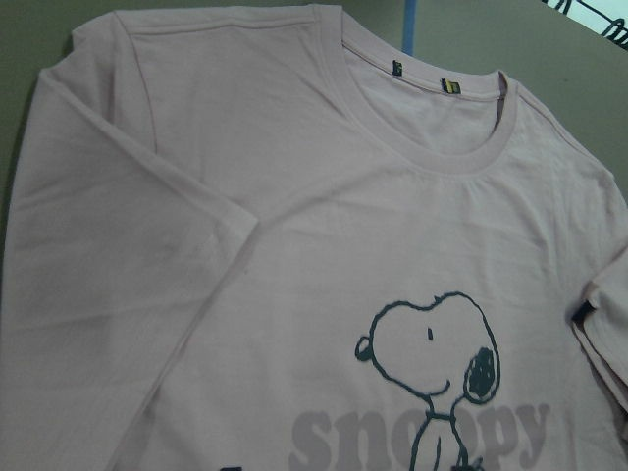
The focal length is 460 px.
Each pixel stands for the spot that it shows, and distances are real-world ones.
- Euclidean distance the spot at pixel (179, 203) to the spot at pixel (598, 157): 0.399 metres
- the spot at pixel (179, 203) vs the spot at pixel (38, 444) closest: The spot at pixel (38, 444)
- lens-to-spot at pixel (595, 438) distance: 0.360 metres
